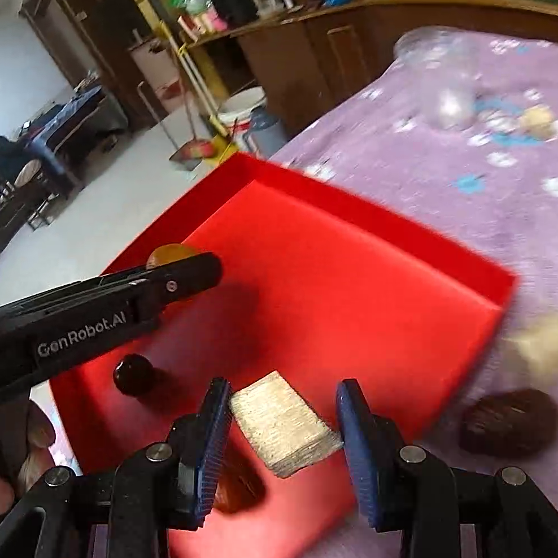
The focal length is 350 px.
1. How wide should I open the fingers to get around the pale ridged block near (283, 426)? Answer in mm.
Approx. 23 mm
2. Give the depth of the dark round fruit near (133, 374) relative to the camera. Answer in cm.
Approx. 19.9 cm
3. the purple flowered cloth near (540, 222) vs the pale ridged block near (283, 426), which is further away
The purple flowered cloth
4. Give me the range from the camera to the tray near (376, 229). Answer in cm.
Approx. 20.7 cm
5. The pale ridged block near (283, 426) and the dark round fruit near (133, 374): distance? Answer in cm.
Approx. 13.2 cm
